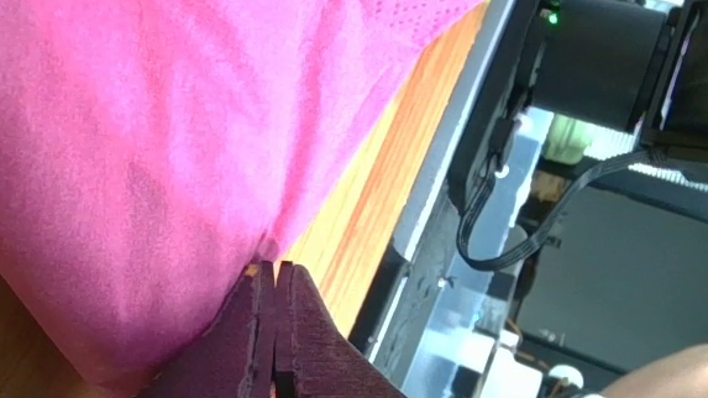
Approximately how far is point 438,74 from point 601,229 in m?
4.390

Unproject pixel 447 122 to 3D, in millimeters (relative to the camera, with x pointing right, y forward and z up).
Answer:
(39, 344, 32)

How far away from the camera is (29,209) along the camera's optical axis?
0.254 feet

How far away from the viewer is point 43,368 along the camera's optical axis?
105mm

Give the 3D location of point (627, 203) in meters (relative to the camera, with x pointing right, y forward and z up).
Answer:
(1.461, 4.496, -0.022)

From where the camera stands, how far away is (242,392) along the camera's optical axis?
8.6cm

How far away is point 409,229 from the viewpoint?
33.7 cm

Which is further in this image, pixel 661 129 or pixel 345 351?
pixel 661 129

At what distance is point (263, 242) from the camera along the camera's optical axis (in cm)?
13.7

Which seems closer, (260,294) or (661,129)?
(260,294)

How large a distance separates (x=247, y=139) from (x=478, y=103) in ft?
0.906

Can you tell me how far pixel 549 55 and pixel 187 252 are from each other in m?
0.332

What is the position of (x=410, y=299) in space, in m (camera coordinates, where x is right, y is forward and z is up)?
(0.025, 0.378, -0.047)

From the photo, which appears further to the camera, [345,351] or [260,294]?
[260,294]

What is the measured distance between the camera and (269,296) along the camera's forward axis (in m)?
0.123

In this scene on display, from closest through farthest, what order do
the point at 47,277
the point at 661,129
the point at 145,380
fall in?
the point at 47,277
the point at 145,380
the point at 661,129

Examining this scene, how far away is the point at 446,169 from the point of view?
365 millimetres

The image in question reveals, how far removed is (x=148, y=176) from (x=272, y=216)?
0.044 metres

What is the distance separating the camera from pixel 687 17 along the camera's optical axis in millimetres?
392

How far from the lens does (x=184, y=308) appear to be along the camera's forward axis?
0.113 meters

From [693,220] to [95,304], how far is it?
4.689m

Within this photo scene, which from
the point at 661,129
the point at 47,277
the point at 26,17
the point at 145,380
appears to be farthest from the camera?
the point at 661,129

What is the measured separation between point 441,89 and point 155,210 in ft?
0.699
